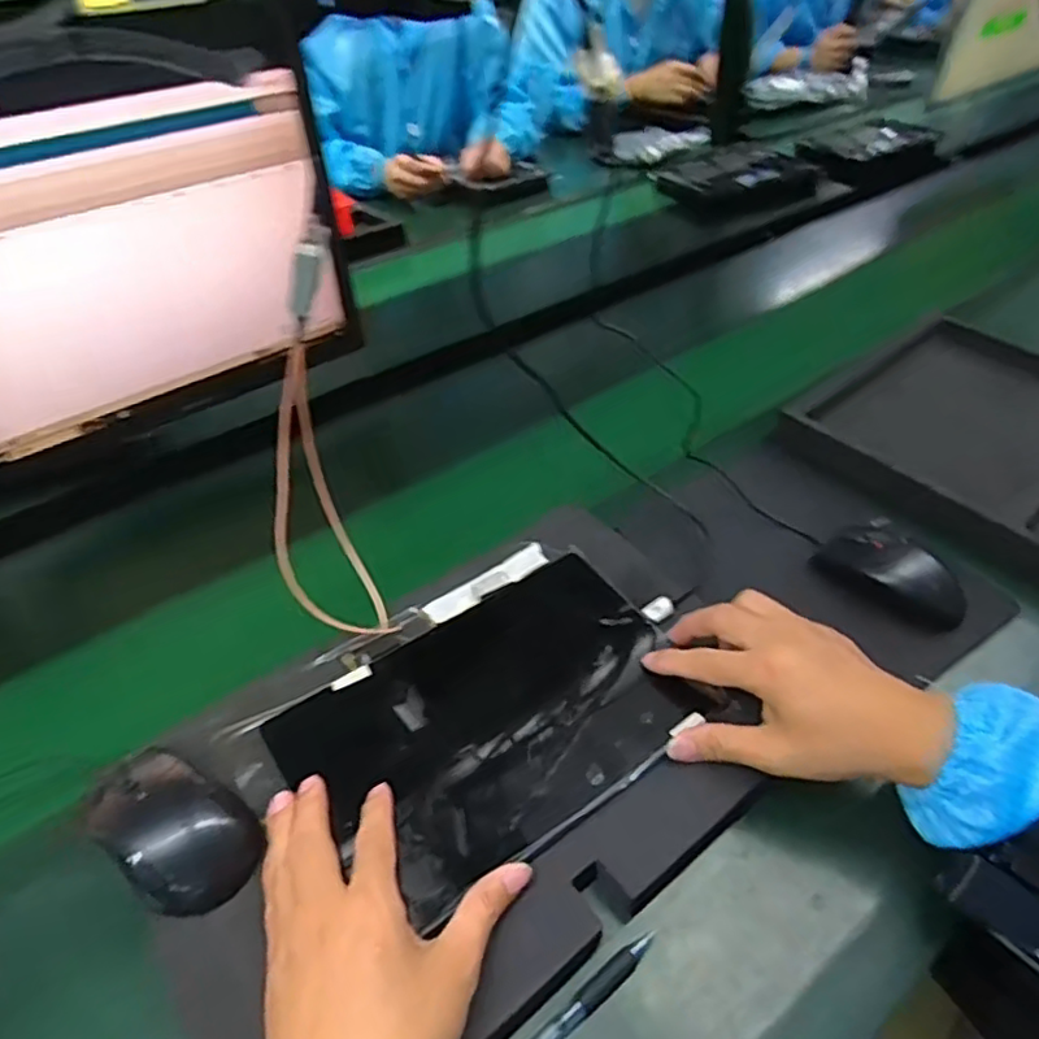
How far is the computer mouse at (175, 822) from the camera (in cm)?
42.3
